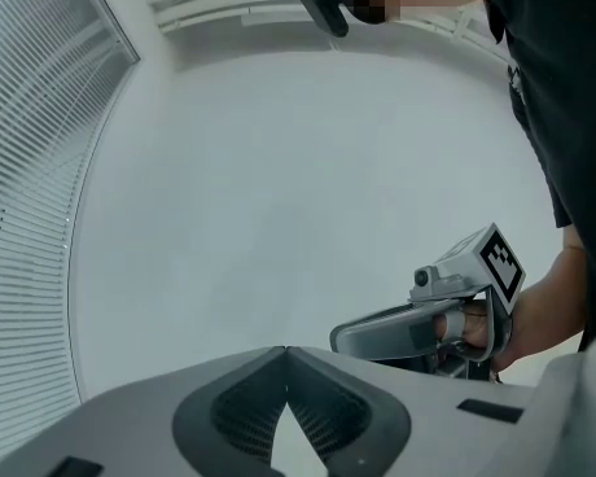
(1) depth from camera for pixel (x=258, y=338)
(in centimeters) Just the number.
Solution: 66.1
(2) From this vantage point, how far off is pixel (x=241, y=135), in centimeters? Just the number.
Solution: 85.6
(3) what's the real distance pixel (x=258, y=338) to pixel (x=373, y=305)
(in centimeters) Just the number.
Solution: 45.6
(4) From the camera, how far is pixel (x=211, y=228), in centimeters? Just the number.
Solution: 74.8
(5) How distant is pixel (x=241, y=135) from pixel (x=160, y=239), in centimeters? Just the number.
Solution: 60.2
